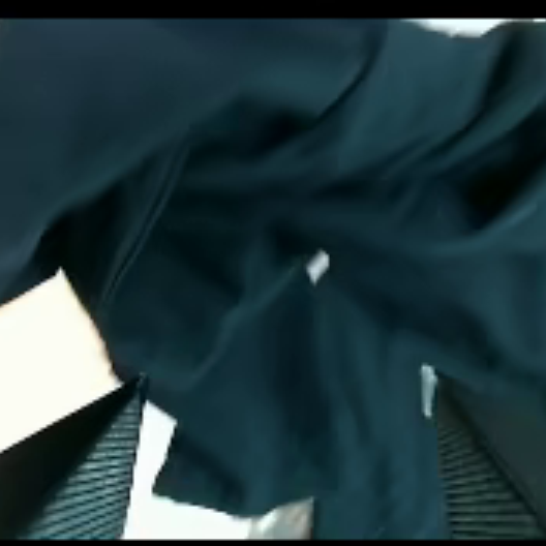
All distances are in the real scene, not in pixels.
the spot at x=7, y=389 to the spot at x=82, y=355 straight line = 3.1 centimetres
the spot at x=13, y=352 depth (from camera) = 28.7 centimetres
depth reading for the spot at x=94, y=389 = 30.7 centimetres
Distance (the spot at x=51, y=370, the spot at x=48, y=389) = 0.8 centimetres
